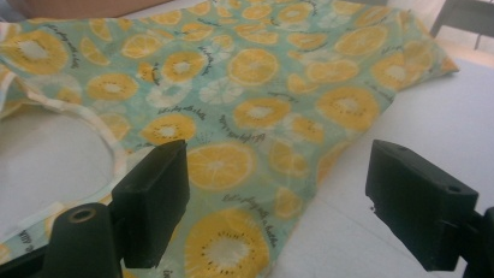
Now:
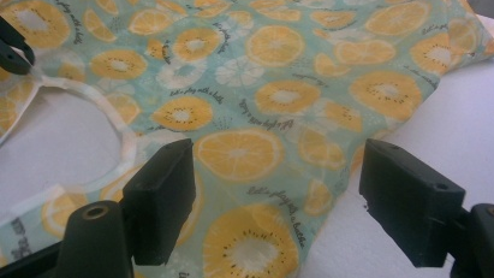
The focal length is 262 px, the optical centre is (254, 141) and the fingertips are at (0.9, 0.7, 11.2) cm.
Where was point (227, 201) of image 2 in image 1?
[205, 208]
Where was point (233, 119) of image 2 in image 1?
[214, 134]
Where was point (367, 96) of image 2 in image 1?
[330, 110]
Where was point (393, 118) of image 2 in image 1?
[352, 130]
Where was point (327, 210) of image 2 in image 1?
[298, 214]
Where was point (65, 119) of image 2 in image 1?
[61, 139]
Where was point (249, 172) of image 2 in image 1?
[225, 182]
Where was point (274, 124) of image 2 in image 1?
[249, 137]
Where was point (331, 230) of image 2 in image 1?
[302, 232]
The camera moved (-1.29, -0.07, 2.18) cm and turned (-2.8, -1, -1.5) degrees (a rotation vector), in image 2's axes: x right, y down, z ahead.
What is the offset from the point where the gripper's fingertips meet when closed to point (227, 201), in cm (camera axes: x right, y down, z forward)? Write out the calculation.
Same point in image 1: (205, 208)
Lens distortion: small
Corrected for the turn = (205, 208) rotated by (2.8, 1, 1.5) degrees = (209, 193)
Parallax in x = 209 - 227 = -18 px
Pixels from centre = 209 - 254 = -45 px
Depth = (focal length · move right - pixels from centre · move ahead) / parallax = (262 · (-1.29) - (-45) · 2.18) / (-18) = (-337.98 - (-98.1)) / (-18) = -239.88 / (-18) = 13.3 cm
Right of the camera = (x - centre x) · depth / focal length = (227 - 254) · 13.3 / 262 = -1.4 cm
Down from the camera = (y - centre y) · depth / focal length = (201 - 141) · 13.3 / 262 = 3.0 cm
From the fingertips = (right, down, depth) - fingertips = (-1.4, 3.0, 13.3) - (0.9, 0.7, 11.2) = (-2.3, 2.3, 2.1) cm
If I closed now, would that point be between the fingertips? no
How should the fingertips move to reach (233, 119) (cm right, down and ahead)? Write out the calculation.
Same point in image 1: (214, 134)
Lens distortion: small
Corrected for the turn = (214, 134) rotated by (2.8, 1, 1.5) degrees = (219, 120)
Parallax in x = 219 - 233 = -14 px
Pixels from centre = 219 - 254 = -35 px
Depth = (focal length · move right - pixels from centre · move ahead) / parallax = (262 · (-1.29) - (-35) · 2.18) / (-14) = (-337.98 - (-76.3)) / (-14) = -261.68 / (-14) = 18.7 cm
Right of the camera = (x - centre x) · depth / focal length = (233 - 254) · 18.7 / 262 = -1.5 cm
Down from the camera = (y - centre y) · depth / focal length = (119 - 141) · 18.7 / 262 = -1.6 cm
From the fingertips = (right, down, depth) - fingertips = (-1.5, -1.6, 18.7) - (0.9, 0.7, 11.2) = (-2.4, -2.3, 7.5) cm
If I closed now, would that point be between the fingertips? no
